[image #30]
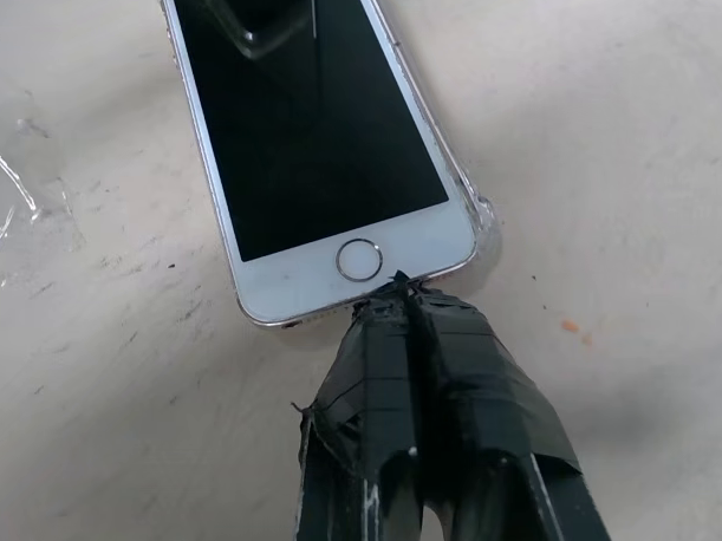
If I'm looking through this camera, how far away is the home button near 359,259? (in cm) 11.1cm
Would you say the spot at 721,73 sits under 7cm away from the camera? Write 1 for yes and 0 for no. 0
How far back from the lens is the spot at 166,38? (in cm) 14.7cm
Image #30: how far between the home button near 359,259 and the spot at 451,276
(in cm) 2.4cm
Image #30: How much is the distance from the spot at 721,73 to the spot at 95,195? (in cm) 19.1cm
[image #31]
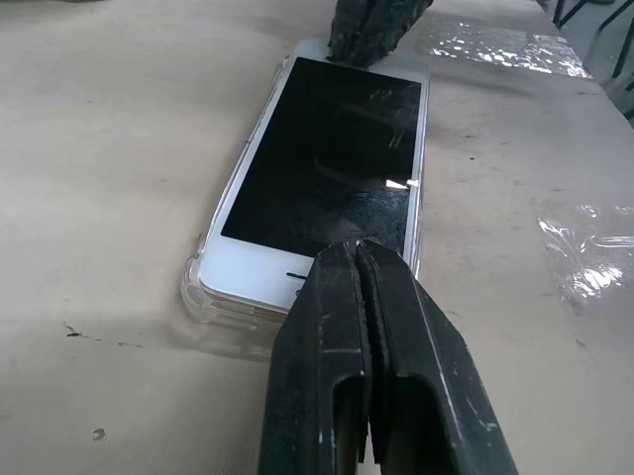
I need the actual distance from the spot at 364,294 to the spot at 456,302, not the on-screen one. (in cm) 5.0cm
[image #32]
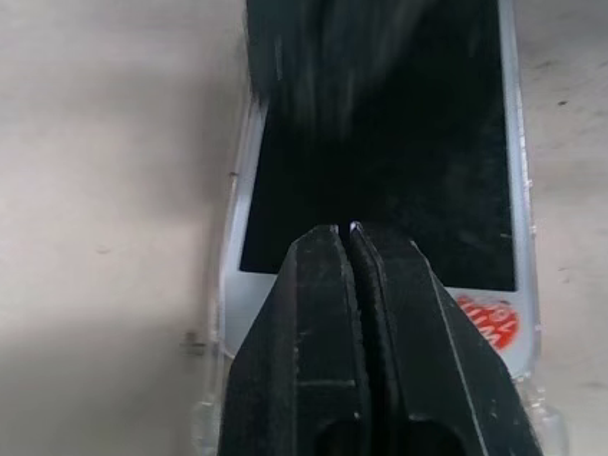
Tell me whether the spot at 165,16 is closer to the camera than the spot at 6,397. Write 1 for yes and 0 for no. 0
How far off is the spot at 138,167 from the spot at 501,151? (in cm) 8.0cm
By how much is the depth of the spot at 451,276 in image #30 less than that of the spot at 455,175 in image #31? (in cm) 2.9cm
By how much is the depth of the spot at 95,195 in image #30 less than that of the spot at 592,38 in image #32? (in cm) 2.3cm
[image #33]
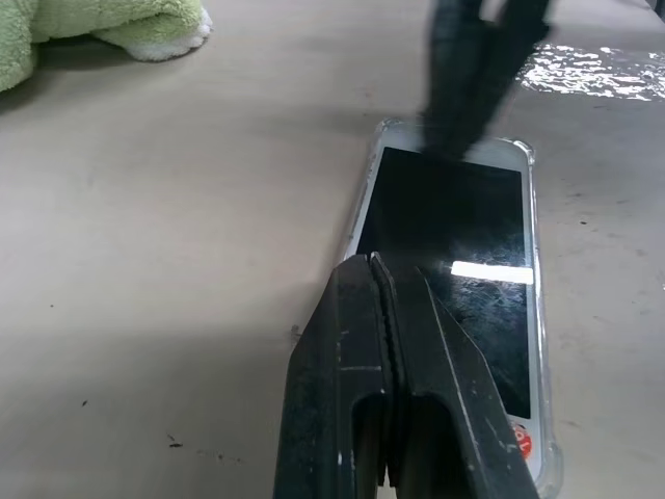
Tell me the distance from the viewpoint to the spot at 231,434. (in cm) 9.9cm
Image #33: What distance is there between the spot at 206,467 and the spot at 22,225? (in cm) 10.7cm
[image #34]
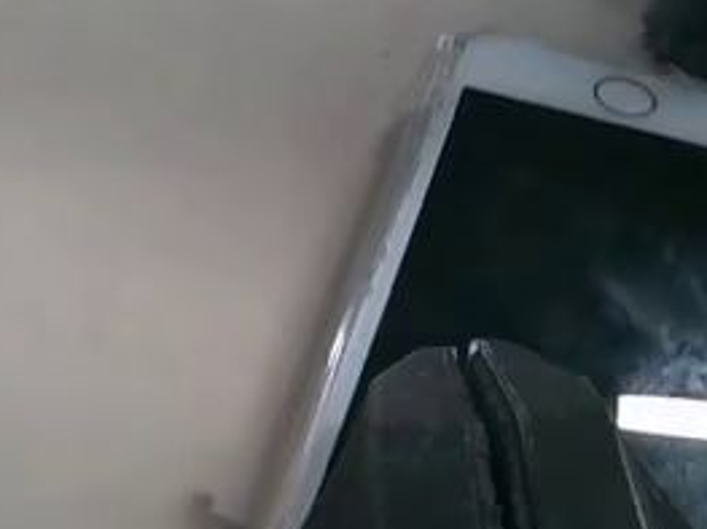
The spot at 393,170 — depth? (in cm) 16.9cm
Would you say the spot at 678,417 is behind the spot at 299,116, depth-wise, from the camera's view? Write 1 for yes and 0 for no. 0
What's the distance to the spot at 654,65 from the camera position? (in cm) 21.2cm
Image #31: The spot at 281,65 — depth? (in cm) 17.6cm
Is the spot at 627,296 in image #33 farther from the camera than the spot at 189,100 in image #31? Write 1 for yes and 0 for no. 0
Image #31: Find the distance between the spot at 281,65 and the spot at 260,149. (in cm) 6.8cm
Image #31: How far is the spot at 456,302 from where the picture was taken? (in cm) 11.2cm
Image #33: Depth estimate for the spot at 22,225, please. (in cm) 13.9cm
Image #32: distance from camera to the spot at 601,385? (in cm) 10.5cm
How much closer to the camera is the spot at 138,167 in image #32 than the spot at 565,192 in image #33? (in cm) 2.3cm
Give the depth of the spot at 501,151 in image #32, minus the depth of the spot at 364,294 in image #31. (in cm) 4.6cm
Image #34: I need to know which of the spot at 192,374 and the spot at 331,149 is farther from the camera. the spot at 331,149
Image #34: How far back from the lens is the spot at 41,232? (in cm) 14.7cm
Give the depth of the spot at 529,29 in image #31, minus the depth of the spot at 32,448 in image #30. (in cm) 12.6cm
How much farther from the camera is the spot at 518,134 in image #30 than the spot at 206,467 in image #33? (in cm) 3.9cm
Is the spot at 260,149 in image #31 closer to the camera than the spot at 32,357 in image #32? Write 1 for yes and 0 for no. 0
